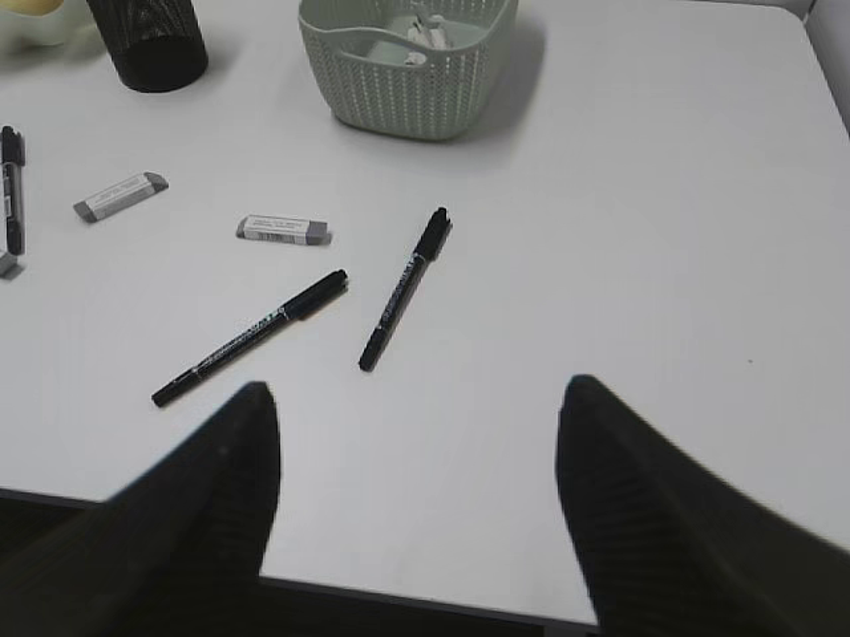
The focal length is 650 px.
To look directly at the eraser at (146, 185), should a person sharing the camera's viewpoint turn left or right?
left
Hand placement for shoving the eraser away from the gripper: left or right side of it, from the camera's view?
right
